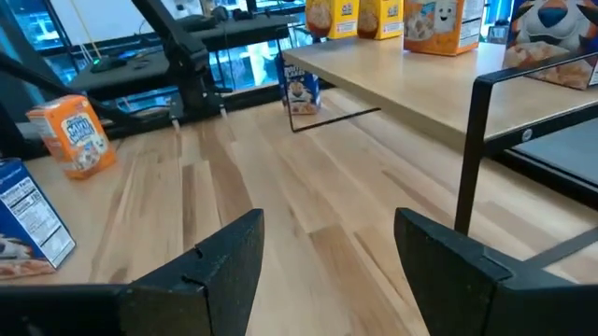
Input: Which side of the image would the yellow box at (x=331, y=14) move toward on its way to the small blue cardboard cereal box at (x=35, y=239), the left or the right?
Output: left
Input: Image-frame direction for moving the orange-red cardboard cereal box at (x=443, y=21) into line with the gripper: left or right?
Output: left
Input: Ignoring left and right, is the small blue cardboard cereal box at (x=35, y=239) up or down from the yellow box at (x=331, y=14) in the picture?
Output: down
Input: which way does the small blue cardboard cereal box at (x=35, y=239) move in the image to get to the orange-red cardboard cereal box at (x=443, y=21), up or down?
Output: up
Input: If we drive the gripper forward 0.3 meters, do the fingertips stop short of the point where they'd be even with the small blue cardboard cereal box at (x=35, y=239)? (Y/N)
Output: N
